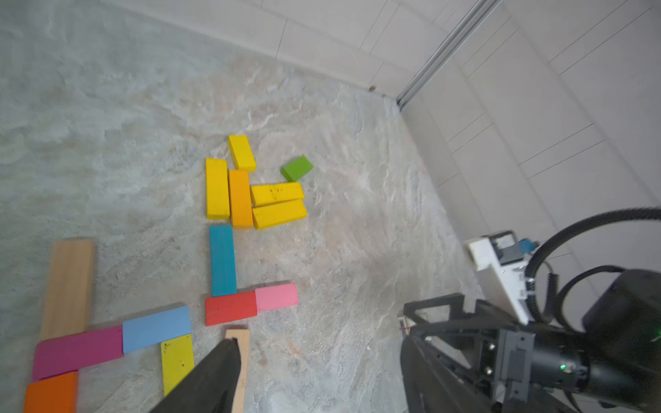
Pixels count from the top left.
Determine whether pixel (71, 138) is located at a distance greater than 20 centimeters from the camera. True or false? true
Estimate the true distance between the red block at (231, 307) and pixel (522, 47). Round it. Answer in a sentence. The actual distance between the red block at (231, 307) and pixel (522, 47) is close to 80 centimeters.
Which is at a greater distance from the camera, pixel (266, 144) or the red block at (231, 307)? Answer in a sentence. Between pixel (266, 144) and the red block at (231, 307), the one lying at greater depth is pixel (266, 144).
